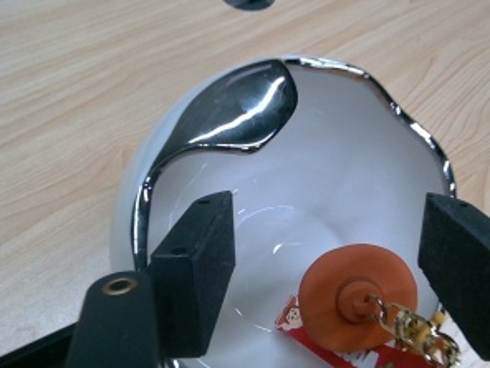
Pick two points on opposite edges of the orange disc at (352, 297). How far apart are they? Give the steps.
Physical size ≈ 3.9 cm
Edges: (301, 305), (415, 289)
Size in the image = √((415 − 301)² + (305 − 289)²) = 115 px
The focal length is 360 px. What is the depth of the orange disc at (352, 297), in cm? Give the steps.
Distance from the camera = focal length × physical size / size in the image = 360 × 3.9 / 115 = 12.2 cm
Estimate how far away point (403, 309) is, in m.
0.102
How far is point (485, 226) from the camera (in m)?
0.082
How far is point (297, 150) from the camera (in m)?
0.176
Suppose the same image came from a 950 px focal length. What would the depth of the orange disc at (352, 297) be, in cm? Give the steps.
Distance from the camera = focal length × physical size / size in the image = 950 × 3.9 / 115 = 32.2 cm
